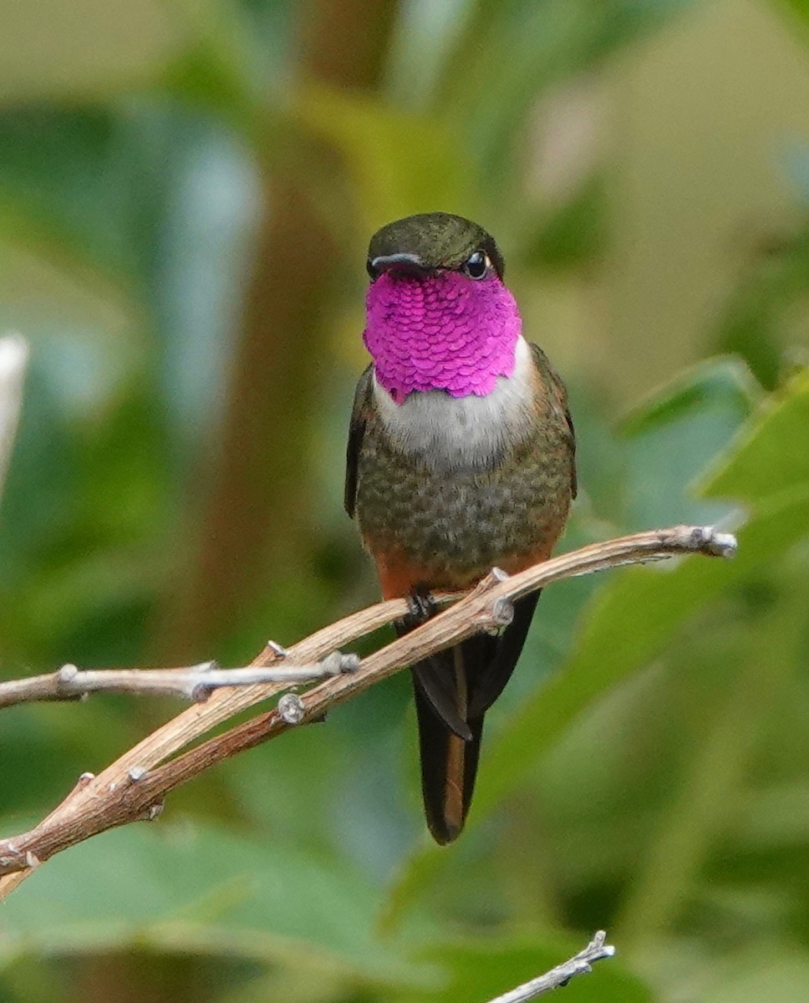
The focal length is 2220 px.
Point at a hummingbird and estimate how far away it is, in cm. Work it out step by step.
Location: (455, 468)
Opposite edges: (445, 212), (460, 829)
Apparent size = sqrt((460 - 445)^2 + (829 - 212)^2) = 617 px
Real size: about 7.2 cm
Depth = focal length * real size / apparent size = 2220 * 7.2 / 617 = 25.9 cm
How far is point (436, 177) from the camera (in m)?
0.344
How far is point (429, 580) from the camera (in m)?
0.270
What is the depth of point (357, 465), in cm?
27.3
